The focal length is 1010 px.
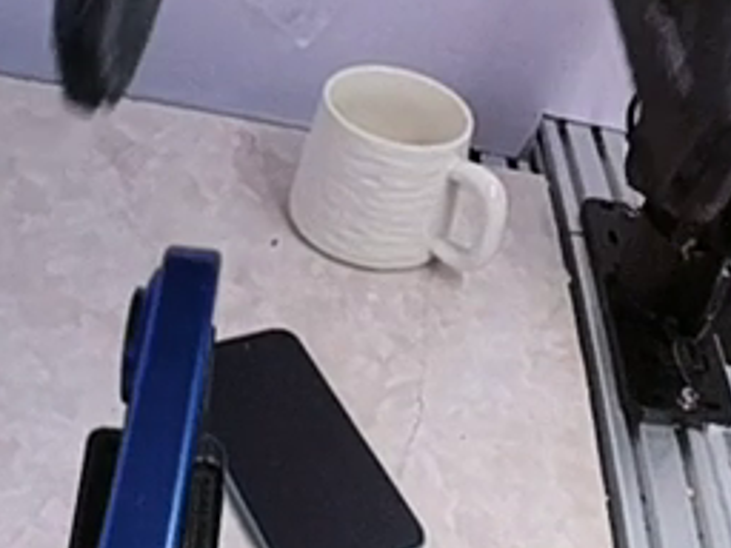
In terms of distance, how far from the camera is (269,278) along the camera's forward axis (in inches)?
22.46

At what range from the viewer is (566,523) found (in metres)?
0.477

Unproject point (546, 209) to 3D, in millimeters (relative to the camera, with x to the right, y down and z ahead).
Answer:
(124, -42, 684)

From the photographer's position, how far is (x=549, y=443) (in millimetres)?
517

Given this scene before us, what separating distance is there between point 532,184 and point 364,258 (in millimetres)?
177

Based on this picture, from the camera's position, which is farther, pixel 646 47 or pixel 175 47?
pixel 175 47

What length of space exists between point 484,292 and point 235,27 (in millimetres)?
293

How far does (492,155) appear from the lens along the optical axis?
808 mm

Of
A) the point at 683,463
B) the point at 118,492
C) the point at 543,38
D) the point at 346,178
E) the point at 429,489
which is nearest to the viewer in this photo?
the point at 118,492

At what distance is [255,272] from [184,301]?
45.3cm

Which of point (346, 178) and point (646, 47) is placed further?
point (346, 178)

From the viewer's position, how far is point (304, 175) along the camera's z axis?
590mm

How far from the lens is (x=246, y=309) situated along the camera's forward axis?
0.544 metres

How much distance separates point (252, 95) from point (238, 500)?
415 mm

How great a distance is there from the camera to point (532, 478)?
19.54 inches

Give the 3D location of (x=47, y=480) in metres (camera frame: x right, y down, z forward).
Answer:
(-0.138, 0.095, 0.428)

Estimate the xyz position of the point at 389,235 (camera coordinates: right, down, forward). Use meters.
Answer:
(0.014, -0.022, 0.578)

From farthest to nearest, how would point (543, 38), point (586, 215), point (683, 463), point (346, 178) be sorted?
point (543, 38) > point (586, 215) > point (346, 178) > point (683, 463)

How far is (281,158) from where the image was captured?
2.186ft

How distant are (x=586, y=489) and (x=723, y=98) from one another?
418 millimetres

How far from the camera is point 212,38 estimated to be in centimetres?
74.6

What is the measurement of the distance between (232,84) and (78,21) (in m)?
0.688

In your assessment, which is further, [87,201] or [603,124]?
[603,124]
